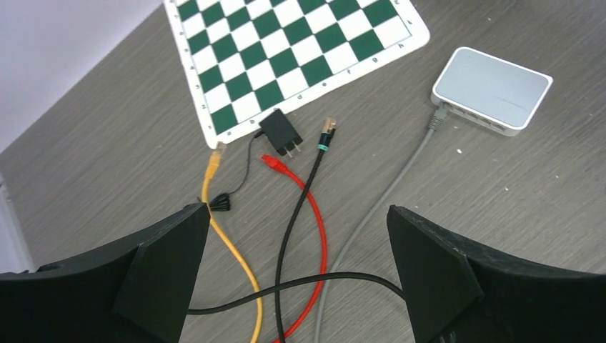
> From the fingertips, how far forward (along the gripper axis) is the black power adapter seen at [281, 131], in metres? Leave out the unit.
0.209
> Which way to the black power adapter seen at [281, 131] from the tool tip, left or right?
left
